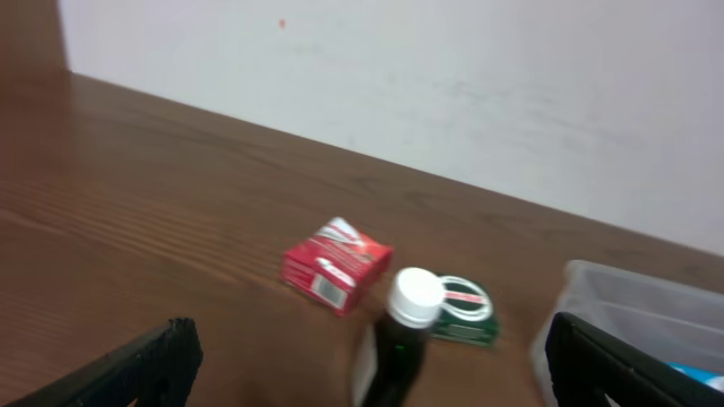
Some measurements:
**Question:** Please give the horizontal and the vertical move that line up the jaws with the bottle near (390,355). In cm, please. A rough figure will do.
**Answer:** 2cm right, then 10cm down

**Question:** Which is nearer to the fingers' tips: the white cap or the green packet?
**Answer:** The white cap

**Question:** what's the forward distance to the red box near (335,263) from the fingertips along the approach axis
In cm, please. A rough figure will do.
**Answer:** 19cm

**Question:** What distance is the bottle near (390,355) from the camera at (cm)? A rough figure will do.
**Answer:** 22cm

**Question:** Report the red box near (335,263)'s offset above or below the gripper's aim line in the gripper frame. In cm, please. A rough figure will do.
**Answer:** 11cm down

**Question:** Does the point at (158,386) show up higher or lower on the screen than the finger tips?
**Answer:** Lower

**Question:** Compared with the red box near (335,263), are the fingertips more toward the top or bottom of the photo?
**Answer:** Bottom

